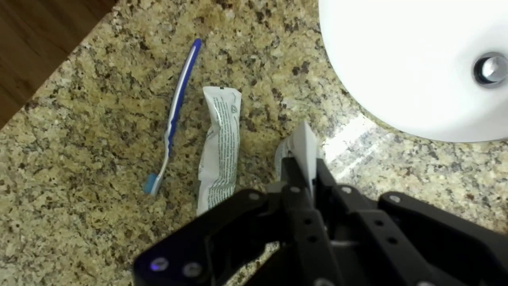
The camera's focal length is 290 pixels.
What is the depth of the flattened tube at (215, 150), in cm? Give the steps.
Real span ≈ 4.1 cm
Endpoints: (202, 150), (238, 152)
Apparent span = √((238 - 202)² + (152 - 150)²) = 36 px
Depth = focal length · real span / apparent span = 290 · 4.1 / 36 = 33.0 cm
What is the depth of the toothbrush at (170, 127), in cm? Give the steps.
Real span ≈ 18.5 cm
Endpoints: (149, 193), (200, 39)
Apparent span = √((200 - 149)² + (193 - 39)²) = 162 px
Depth = focal length · real span / apparent span = 290 · 18.5 / 162 = 33.1 cm
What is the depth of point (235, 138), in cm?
30.5
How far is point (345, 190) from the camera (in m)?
0.128
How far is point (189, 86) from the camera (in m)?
0.336
